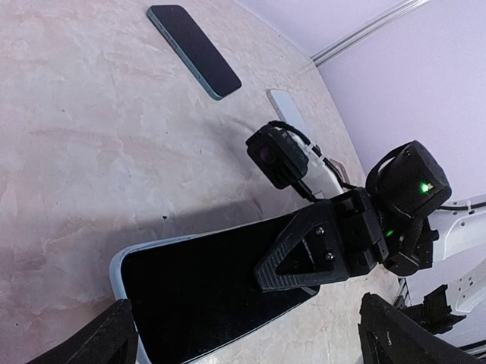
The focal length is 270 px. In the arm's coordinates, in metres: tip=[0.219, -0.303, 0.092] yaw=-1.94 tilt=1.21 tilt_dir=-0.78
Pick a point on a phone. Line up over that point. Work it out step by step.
Phone: pixel (194, 295)
Going straight down, the gripper lands at: (172, 318)
Error right in the image: about 0.011 m
Error up in the image: about 0.015 m
Image right, in the arm's axes = (cos(yaw), sin(yaw)) = (cos(-1.94), sin(-1.94)) = (-0.361, -0.933)
Image up, in the arm's axes = (-sin(yaw), cos(yaw)) = (0.933, -0.361)
Move = error right * image right + error up * image up = 0.011 * (-0.361, -0.933) + 0.015 * (0.933, -0.361) = (0.010, -0.016) m
Target = tip + move = (0.219, -0.303) + (0.010, -0.016) = (0.229, -0.319) m
Distance to move = sqrt(0.010^2 + (-0.016)^2) = 0.019 m
Lined up already (within 0.02 m)? 0.019 < 0.02, so yes
